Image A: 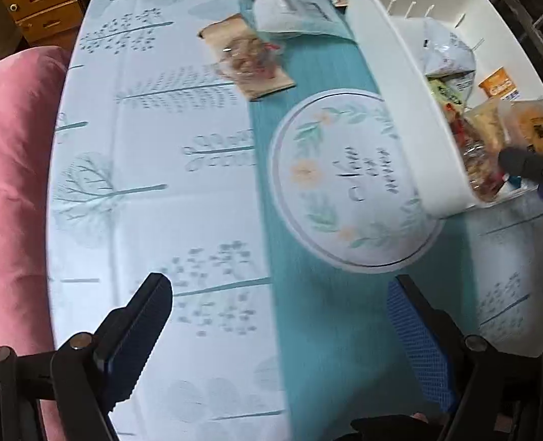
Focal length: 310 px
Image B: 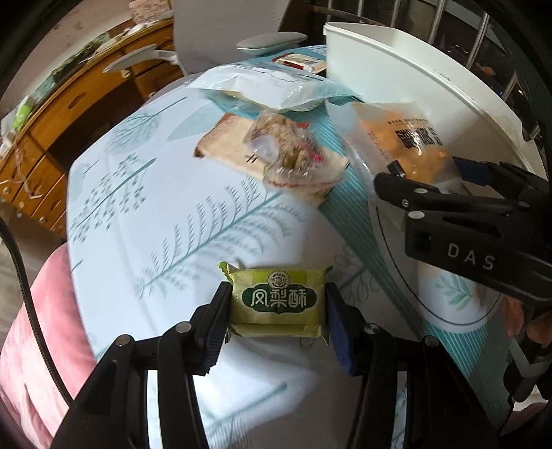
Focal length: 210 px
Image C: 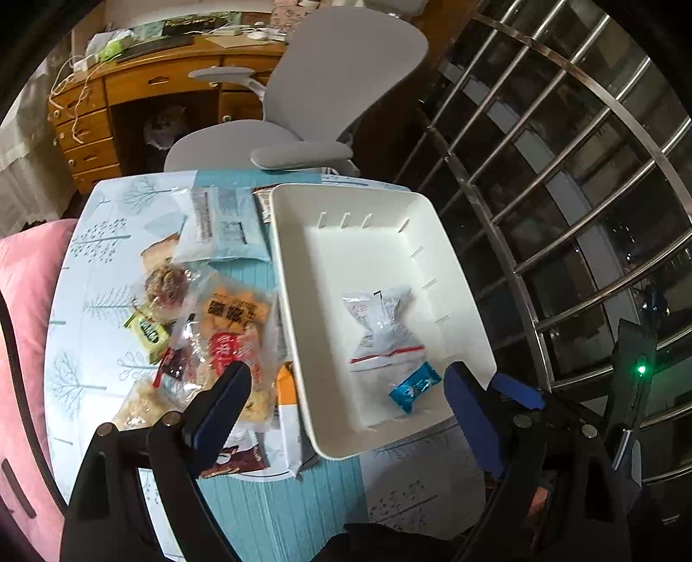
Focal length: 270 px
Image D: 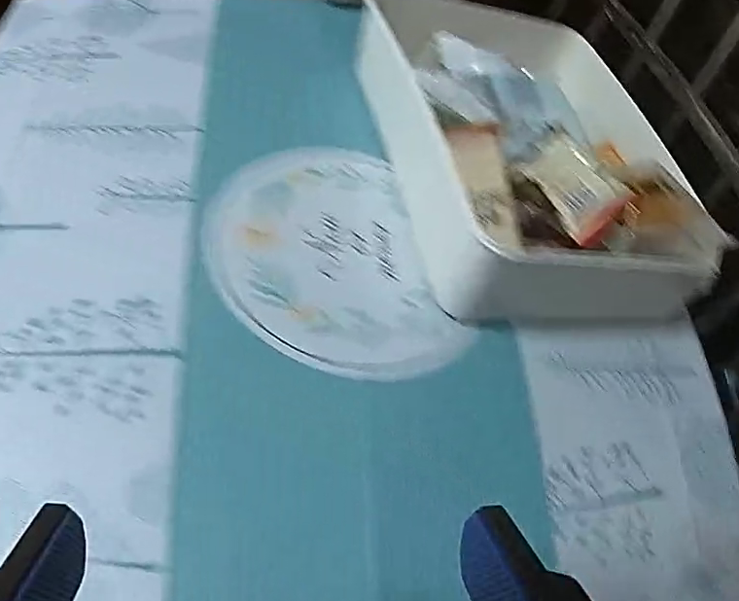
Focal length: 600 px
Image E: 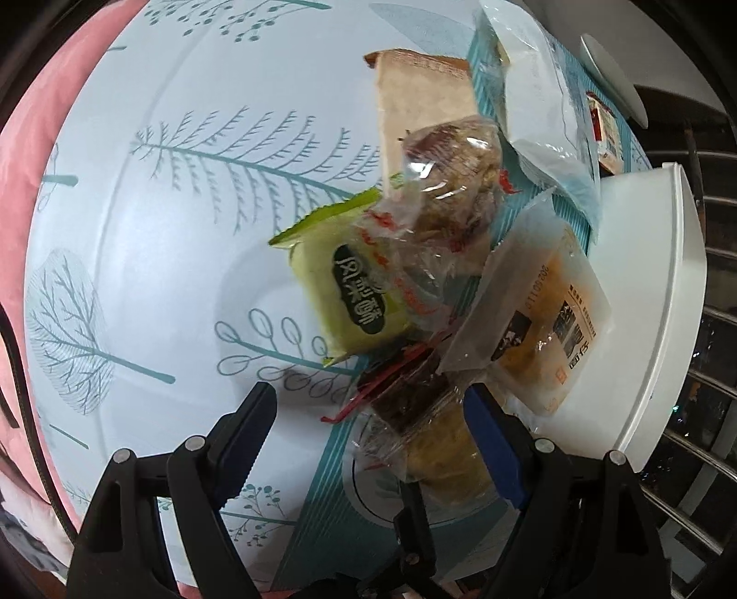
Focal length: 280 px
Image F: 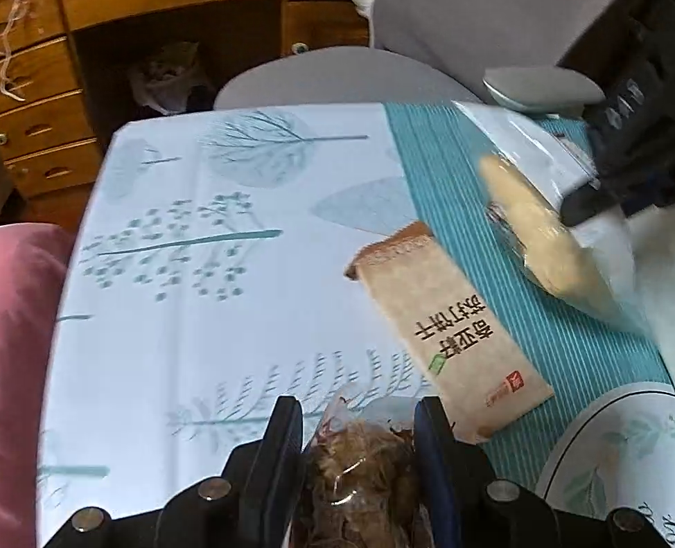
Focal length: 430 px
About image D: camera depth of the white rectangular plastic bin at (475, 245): 35 centimetres.
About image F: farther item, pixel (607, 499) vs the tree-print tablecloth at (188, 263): The tree-print tablecloth at (188, 263).
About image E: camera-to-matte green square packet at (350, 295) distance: 13 centimetres.
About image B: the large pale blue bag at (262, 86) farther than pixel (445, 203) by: 8 centimetres.
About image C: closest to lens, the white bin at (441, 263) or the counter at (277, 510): The counter.
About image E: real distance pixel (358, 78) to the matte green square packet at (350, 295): 13 centimetres.
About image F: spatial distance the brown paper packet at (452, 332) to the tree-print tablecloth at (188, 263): 16 centimetres.
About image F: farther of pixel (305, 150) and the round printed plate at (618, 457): Pixel (305, 150).
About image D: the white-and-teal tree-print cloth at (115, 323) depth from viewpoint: 35 centimetres.
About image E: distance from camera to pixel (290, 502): 16 centimetres.
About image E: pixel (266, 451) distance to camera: 15 centimetres.
